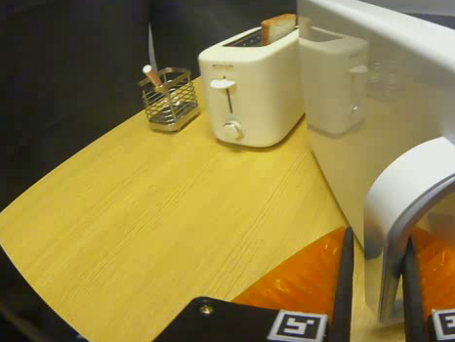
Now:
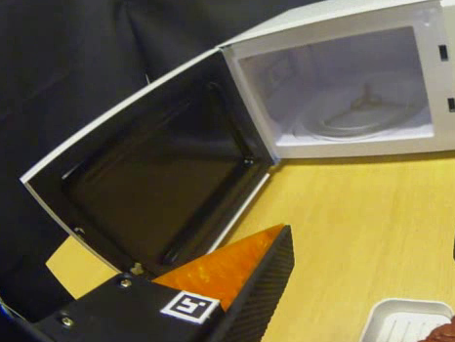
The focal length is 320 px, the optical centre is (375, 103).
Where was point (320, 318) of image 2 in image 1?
hidden
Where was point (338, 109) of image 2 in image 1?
hidden
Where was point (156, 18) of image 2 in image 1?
out of view
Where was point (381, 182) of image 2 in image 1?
out of view
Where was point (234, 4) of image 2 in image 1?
out of view
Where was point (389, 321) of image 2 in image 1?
out of view
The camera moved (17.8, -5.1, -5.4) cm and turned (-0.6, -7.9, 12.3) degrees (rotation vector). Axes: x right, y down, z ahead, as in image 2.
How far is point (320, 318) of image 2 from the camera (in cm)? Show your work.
In image 1: hidden, so can't triangulate
Depth by eye: about 24.9 cm
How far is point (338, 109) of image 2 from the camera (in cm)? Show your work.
In image 1: hidden, so can't triangulate
Depth by eye: about 57.5 cm
